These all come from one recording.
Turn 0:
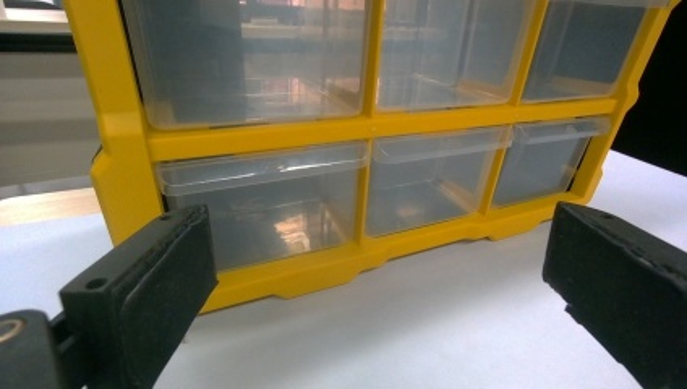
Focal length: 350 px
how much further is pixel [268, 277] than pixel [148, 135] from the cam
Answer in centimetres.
5.9 cm

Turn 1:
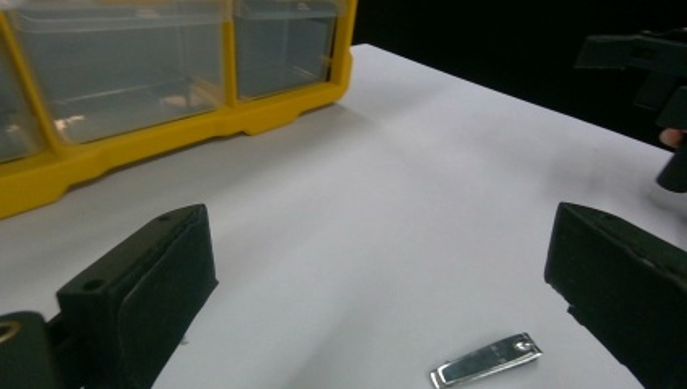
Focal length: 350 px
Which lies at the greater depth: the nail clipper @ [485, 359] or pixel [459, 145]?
Pixel [459, 145]

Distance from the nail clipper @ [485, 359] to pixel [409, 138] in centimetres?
22.1 cm

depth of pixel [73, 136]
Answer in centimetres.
20.8 cm

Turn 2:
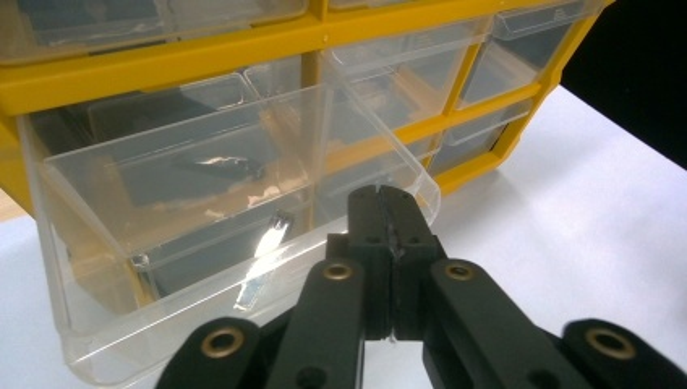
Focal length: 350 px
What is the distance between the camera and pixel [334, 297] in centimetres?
6.8 cm

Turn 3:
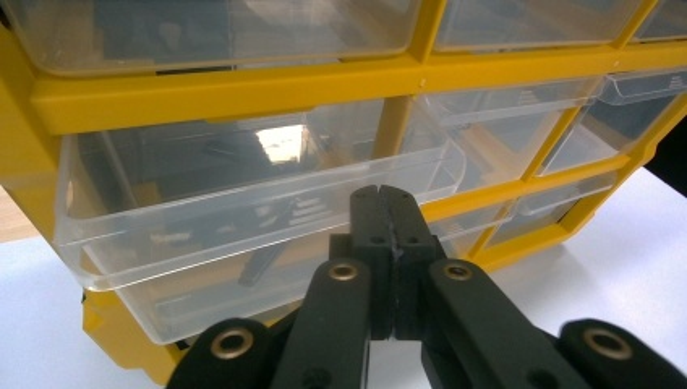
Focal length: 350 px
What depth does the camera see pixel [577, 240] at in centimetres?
37.9 cm

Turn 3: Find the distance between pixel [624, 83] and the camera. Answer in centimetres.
19.0 cm

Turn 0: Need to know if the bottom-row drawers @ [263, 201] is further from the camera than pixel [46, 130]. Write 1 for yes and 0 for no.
0

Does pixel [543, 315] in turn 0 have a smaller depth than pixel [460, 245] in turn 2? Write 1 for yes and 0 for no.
1

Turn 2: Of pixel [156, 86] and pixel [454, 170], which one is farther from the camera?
Pixel [454, 170]

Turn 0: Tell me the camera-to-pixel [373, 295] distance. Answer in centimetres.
24.4 cm

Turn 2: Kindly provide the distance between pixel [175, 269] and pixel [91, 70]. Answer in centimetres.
15.4 cm

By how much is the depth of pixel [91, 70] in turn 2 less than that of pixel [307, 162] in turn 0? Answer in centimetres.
8.1 cm

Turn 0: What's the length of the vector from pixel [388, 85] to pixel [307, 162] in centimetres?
6.8 cm

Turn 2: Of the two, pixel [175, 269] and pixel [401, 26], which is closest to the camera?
Pixel [401, 26]

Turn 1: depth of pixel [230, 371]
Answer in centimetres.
14.4 cm

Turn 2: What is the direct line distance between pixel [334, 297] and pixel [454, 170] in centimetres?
33.5 cm

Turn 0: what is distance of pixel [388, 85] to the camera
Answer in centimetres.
21.1 cm

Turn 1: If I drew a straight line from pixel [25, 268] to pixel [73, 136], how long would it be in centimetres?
8.1 cm

